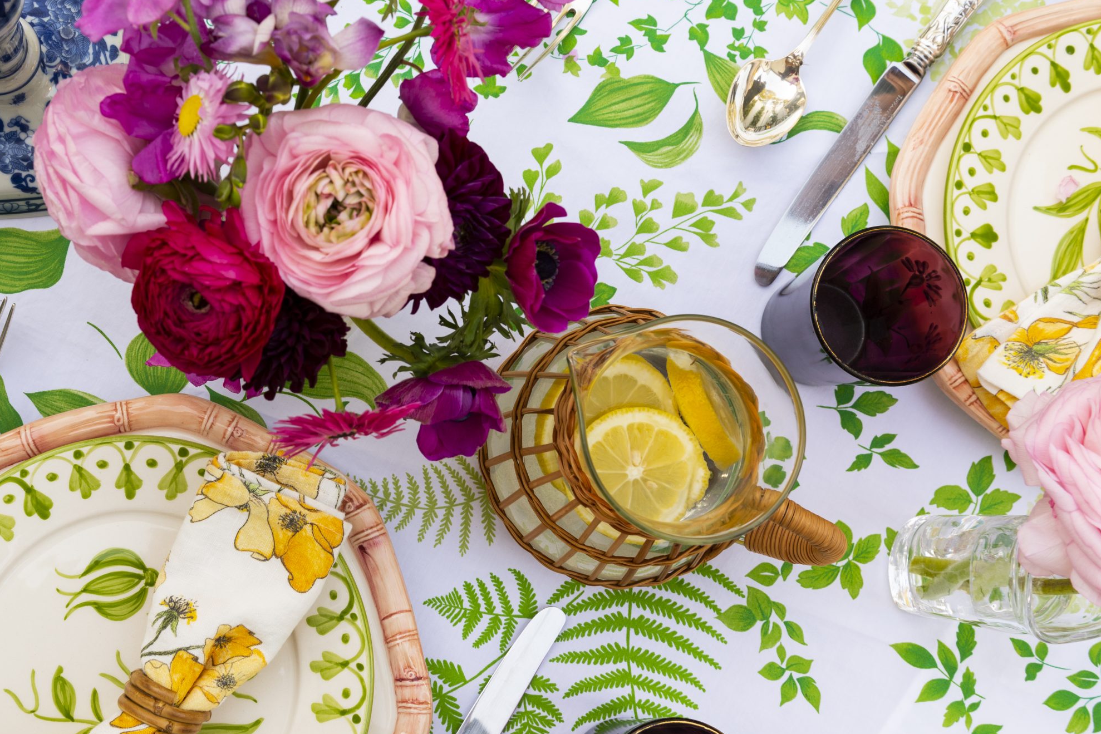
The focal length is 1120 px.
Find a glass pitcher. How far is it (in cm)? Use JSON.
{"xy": [691, 437], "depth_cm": 46.4}
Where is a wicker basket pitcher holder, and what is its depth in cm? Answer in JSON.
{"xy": [572, 498], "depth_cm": 46.7}
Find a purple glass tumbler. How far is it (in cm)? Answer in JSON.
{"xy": [870, 311], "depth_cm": 51.4}
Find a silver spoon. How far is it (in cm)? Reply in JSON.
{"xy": [778, 80], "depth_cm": 54.6}
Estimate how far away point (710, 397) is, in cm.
46.6
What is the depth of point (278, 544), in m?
0.45
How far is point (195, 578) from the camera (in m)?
0.45
